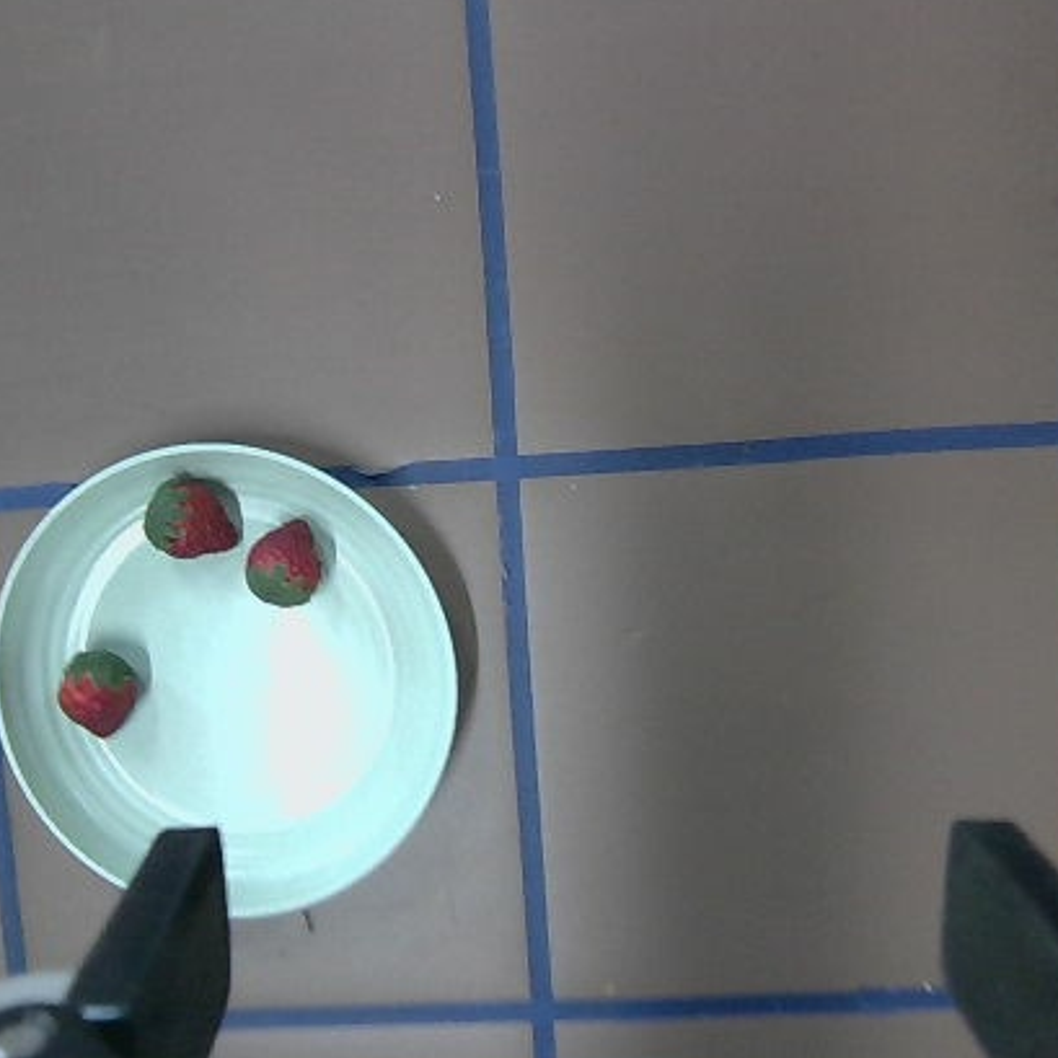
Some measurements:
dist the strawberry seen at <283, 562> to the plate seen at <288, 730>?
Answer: 8.0 cm.
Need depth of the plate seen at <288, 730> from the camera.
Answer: 52.3 cm.
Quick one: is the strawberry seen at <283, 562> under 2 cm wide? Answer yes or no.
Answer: No.
